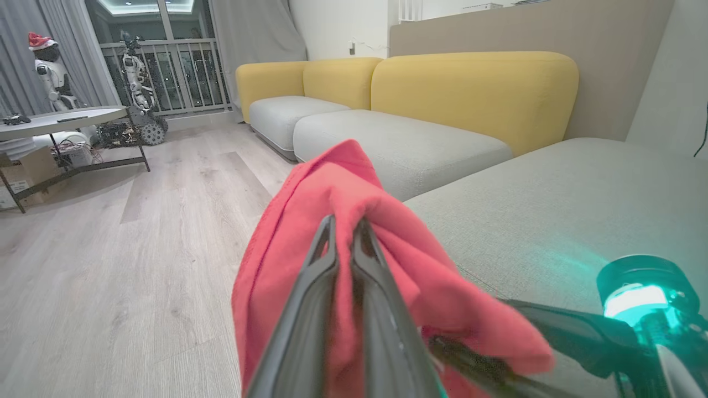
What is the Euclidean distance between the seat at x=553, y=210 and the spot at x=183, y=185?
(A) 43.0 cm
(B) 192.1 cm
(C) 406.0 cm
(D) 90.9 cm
B
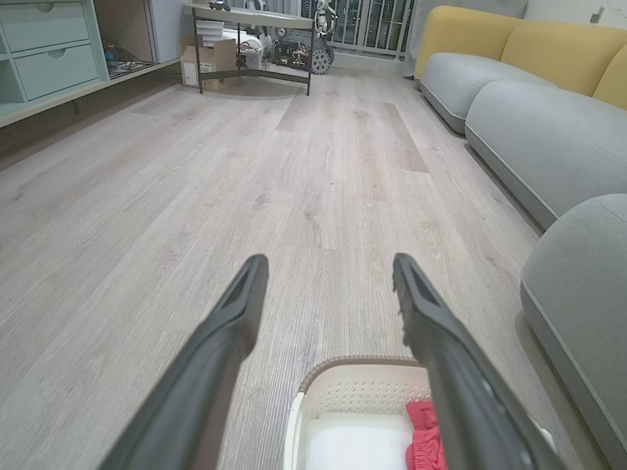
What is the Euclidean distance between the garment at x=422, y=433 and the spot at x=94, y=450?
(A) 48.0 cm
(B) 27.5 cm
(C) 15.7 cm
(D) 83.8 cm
A
